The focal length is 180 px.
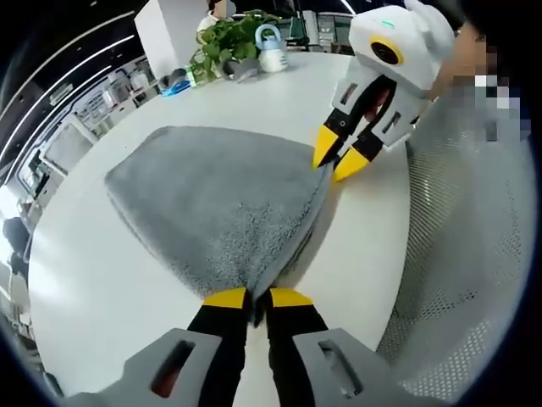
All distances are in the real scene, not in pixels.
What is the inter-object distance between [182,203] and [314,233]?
0.431 ft

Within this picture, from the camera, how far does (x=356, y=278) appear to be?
0.380ft

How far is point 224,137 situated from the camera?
0.779 ft

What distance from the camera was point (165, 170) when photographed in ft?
0.699

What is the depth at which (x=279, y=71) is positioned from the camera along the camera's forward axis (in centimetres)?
54.1

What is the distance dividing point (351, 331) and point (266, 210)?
4.72 inches

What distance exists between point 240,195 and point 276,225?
0.156 feet

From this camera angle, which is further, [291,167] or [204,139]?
[204,139]

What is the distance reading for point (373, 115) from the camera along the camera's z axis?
14.5 cm

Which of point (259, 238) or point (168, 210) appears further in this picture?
point (168, 210)

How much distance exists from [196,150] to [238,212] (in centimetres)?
13.2

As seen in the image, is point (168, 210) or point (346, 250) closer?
point (346, 250)

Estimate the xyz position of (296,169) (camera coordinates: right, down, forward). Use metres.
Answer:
(0.033, -0.038, 0.178)

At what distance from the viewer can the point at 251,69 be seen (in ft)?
1.519

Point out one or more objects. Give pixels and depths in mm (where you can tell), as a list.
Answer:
- white box (169, 34)
- round white table (102, 287)
- small bottle (271, 53): 471 mm
- potted plant (229, 47)
- grey towel (212, 200): 168 mm

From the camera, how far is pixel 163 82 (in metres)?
0.645

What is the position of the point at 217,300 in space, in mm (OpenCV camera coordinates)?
(-26, 52, 87)

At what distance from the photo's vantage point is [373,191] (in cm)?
16.1
